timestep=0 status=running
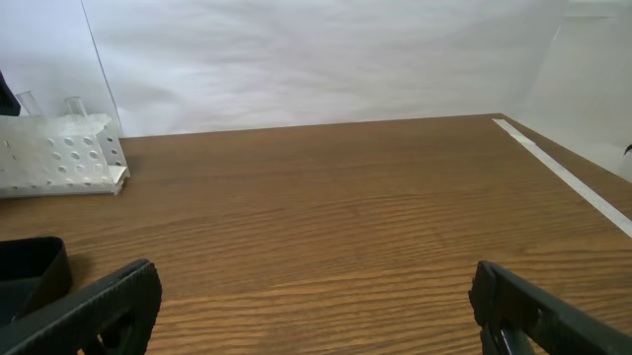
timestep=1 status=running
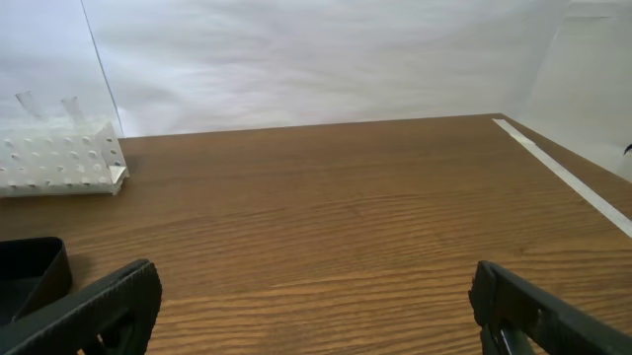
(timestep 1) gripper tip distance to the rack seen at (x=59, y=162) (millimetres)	447
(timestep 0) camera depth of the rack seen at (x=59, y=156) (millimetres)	398
